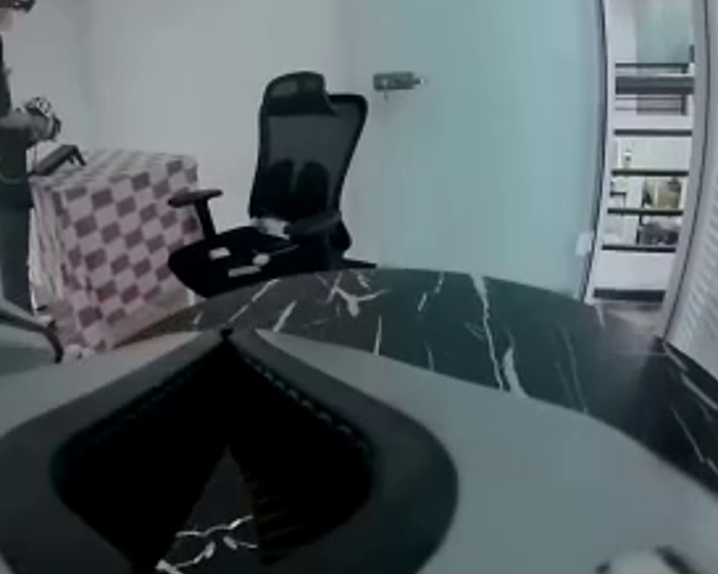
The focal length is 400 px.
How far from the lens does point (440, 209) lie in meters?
1.786

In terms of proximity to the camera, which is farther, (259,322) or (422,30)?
(422,30)

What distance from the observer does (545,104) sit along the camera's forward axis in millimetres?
1449

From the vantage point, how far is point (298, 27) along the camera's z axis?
61.49 inches

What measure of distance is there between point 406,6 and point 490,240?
1053mm

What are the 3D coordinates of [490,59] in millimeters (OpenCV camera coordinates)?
(565, -833, 1415)

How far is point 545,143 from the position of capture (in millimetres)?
1524

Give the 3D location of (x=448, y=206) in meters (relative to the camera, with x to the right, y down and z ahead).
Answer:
(0.395, -0.330, 1.767)

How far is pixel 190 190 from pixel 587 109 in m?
1.638

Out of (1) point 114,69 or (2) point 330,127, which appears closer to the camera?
(2) point 330,127

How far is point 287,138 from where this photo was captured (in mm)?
1528

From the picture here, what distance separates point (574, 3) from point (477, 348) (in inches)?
56.13

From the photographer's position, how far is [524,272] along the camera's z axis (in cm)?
182.1

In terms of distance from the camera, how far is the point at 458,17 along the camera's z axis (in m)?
1.358

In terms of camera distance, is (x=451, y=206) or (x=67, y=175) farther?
(x=451, y=206)

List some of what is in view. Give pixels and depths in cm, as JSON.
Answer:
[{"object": "checkered cloth table", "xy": [122, 219], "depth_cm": 130.8}]

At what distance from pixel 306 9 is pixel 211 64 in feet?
2.149

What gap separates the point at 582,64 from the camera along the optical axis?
4.391ft
